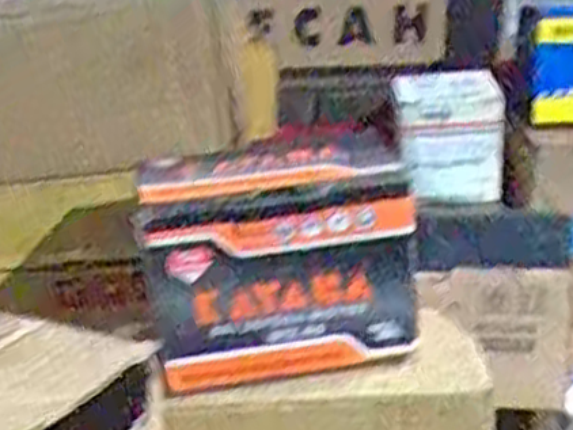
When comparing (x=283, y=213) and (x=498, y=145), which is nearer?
(x=283, y=213)

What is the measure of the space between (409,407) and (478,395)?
1.27 inches

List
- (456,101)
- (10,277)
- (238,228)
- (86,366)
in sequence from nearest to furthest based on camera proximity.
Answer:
(86,366)
(238,228)
(10,277)
(456,101)

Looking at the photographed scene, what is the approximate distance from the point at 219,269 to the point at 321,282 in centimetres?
4.8

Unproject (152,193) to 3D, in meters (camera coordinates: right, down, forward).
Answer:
(-0.059, -0.010, 0.447)

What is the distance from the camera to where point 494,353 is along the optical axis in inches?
21.61

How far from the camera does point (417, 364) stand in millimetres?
477

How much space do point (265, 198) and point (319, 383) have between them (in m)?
0.10

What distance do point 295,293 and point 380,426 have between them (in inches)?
3.13

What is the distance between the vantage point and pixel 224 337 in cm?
45.4

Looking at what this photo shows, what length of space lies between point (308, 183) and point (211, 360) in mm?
93

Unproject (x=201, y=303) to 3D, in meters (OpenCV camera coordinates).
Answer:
(-0.038, 0.039, 0.446)

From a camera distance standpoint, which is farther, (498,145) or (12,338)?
(498,145)

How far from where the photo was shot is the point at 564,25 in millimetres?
616

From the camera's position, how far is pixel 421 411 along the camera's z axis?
0.48 meters

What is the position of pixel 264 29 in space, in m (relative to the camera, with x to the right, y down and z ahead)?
(-0.017, -0.138, 0.760)

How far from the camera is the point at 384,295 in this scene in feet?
1.53

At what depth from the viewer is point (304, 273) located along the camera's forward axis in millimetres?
453

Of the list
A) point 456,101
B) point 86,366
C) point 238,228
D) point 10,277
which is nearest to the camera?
point 86,366

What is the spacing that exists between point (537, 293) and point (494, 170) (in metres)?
0.10

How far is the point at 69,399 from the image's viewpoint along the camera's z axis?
36.0 centimetres

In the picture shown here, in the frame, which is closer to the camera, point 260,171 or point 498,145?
point 260,171

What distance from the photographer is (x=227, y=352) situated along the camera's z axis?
45.7 cm
